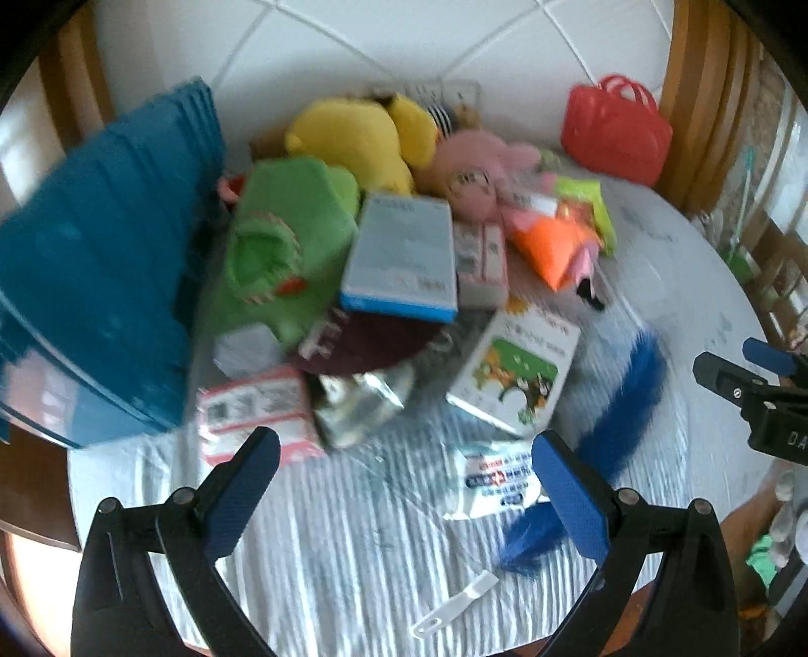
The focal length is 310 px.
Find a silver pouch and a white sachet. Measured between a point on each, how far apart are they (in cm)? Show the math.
Silver pouch: pixel (359, 405), depth ≈ 25.1 cm
White sachet: pixel (495, 480), depth ≈ 24.2 cm
Difference across the image ≈ 13.5 cm
Depth difference = 25.1 − 24.2 = 0.9 cm
Total distance = √(difference across the image² + depth difference²) = √(13.5² + 0.9²) = 13.5 cm
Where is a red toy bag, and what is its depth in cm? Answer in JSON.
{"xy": [616, 132], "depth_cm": 47.7}
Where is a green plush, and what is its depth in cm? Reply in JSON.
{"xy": [283, 243], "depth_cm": 26.1}
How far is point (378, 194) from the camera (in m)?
0.33
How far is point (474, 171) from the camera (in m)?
0.38
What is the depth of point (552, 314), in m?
0.34
